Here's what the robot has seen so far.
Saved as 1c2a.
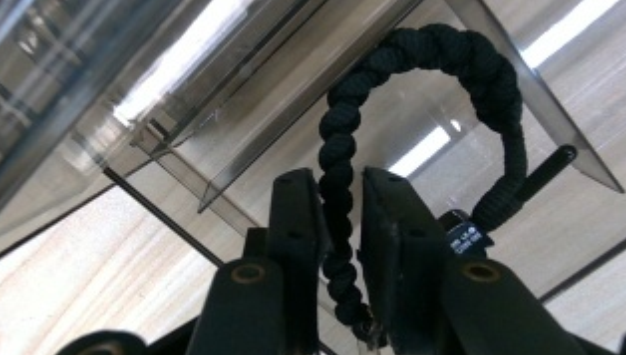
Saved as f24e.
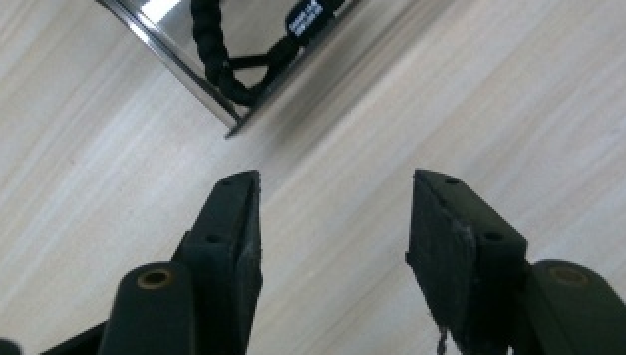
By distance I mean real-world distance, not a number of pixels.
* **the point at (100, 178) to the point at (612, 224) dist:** 211mm
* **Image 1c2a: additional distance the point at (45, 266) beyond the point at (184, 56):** 23mm
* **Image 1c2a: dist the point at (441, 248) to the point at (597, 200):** 107mm
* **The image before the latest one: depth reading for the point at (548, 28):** 134mm
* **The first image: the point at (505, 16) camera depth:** 133mm
